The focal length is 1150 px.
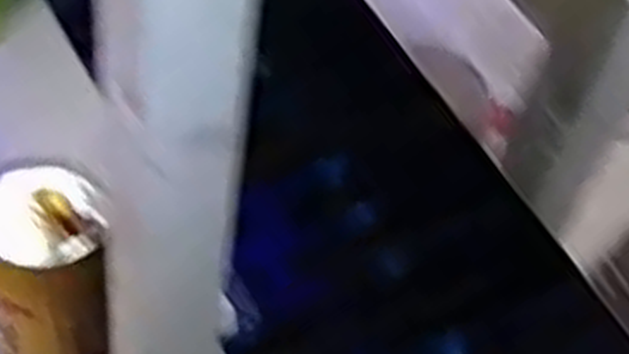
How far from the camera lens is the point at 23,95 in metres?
0.645

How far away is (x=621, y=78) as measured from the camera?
404mm

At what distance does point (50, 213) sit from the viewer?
1.567ft

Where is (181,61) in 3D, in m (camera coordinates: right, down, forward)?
(-0.034, -0.029, 0.294)

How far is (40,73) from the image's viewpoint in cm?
64.7

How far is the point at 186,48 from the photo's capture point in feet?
0.953

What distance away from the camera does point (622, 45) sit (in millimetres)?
395

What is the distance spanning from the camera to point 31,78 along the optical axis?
64.6cm

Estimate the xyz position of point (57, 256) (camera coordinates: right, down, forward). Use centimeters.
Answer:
(-10.3, 3.2, 46.0)

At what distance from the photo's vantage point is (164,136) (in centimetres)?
31.0

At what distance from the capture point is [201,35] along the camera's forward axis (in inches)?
11.36
